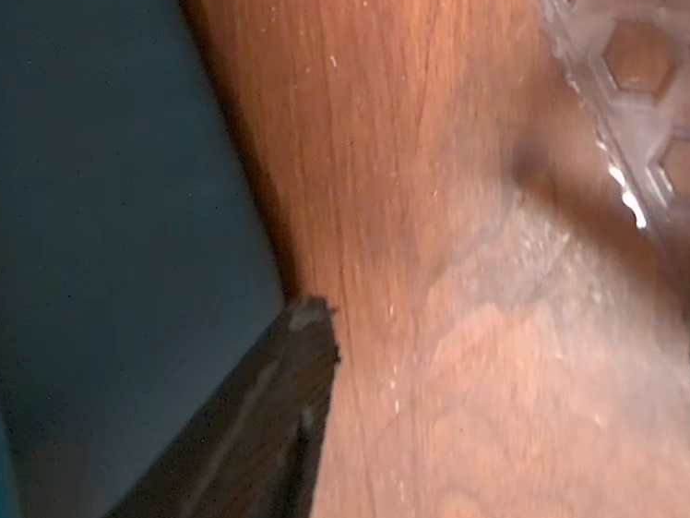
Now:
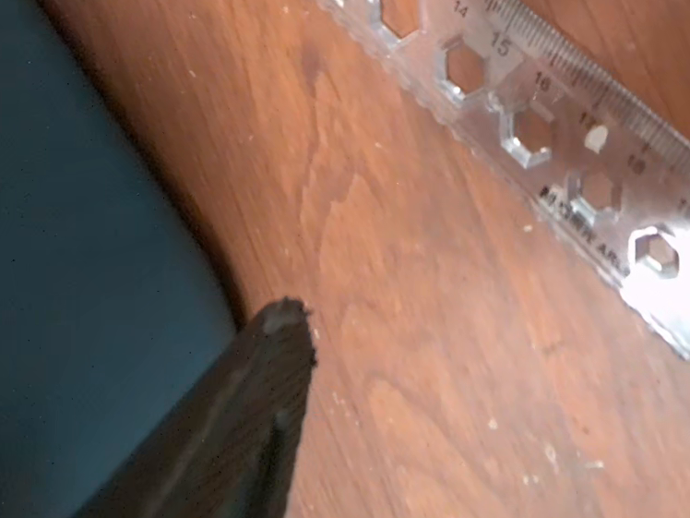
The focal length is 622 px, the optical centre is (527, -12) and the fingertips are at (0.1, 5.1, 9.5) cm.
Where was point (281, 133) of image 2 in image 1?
[443, 196]
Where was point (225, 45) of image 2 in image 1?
[401, 60]
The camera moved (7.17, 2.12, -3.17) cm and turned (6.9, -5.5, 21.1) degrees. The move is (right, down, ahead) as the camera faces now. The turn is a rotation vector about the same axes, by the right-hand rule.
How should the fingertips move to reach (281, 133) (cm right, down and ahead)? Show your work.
In image 1: (443, 196)
Lens distortion: small
Corrected for the turn = (443, 196) rotated by (-6.9, 5.5, -21.1) degrees = (597, 287)
Parallax in x = 597 - 281 = 316 px
Pixels from centre = 597 - 527 = 70 px
Depth = (focal length * move right - pixels from centre * move ahead) / parallax = (622 * 7.17 - 70 * (-3.17)) / 316 = (4459.74 - (-221.9)) / 316 = 4681.64 / 316 = 14.8 cm
Right of the camera ≈ -5.9 cm
Down from the camera ≈ 3.2 cm
Offset = (right, down, depth) - fingertips = (-5.9, 3.2, 14.8) - (0.1, 5.1, 9.5) = (-6.0, -1.9, 5.3) cm
Between the fingers? no
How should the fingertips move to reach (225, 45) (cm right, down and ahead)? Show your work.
In image 1: (401, 60)
Lens distortion: small
Corrected for the turn = (401, 60) rotated by (-6.9, 5.5, -21.1) degrees = (507, 165)
Parallax in x = 507 - 225 = 282 px
Pixels from centre = 507 - 527 = -20 px
Depth = (focal length * move right - pixels from centre * move ahead) / parallax = (622 * 7.17 - (-20) * (-3.17)) / 282 = (4459.74 - 63.4) / 282 = 4396.34 / 282 = 15.6 cm
Right of the camera = (x - centre x) * depth / focal length = (225 - 527) * 15.6 / 622 = -7.6 cm
Down from the camera = (y - centre y) * depth / focal length = (45 - (-12)) * 15.6 / 622 = 1.4 cm
Offset = (right, down, depth) - fingertips = (-7.6, 1.4, 15.6) - (0.1, 5.1, 9.5) = (-7.7, -3.7, 6.1) cm
Between the fingers? no
